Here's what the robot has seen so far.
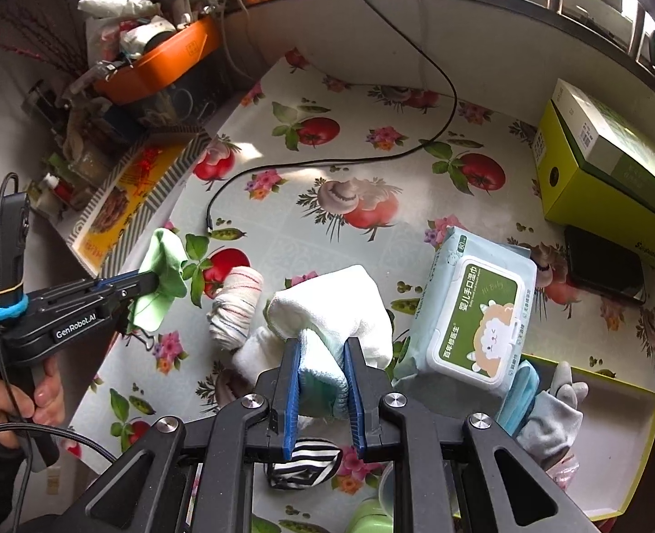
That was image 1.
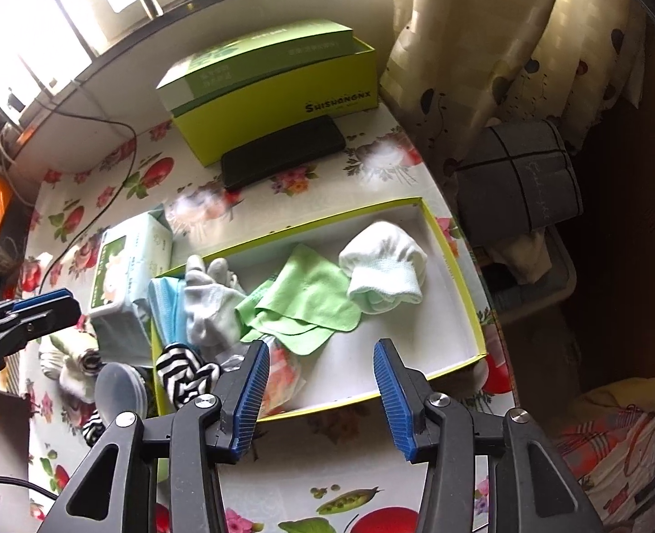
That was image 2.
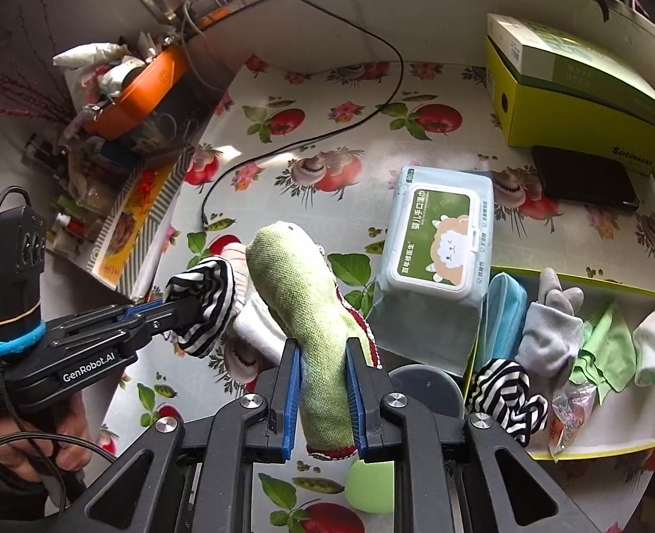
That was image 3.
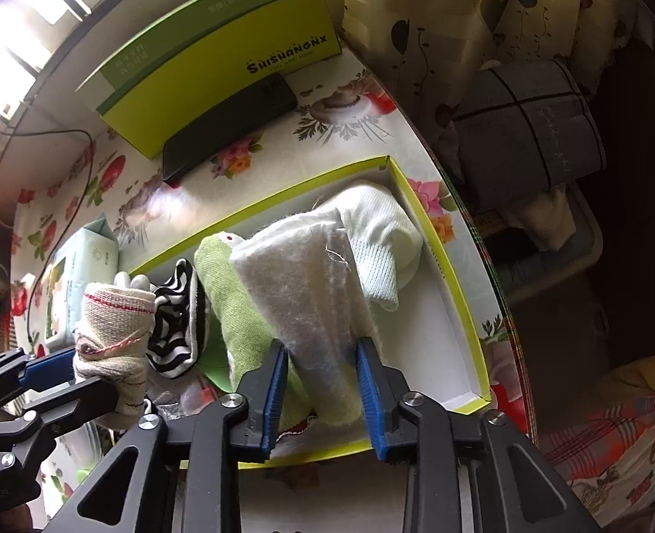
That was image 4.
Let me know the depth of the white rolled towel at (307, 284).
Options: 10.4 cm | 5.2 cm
10.4 cm
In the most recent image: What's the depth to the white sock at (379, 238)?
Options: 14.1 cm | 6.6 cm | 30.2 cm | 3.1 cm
14.1 cm
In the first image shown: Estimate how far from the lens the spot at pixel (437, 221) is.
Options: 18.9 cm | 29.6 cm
29.6 cm
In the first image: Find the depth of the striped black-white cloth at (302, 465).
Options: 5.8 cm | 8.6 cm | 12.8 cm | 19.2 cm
19.2 cm
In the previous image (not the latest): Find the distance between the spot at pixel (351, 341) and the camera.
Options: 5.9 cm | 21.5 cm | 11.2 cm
11.2 cm
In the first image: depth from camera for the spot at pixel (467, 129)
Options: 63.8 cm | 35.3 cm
35.3 cm
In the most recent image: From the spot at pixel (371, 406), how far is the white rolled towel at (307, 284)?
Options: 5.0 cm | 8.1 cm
5.0 cm
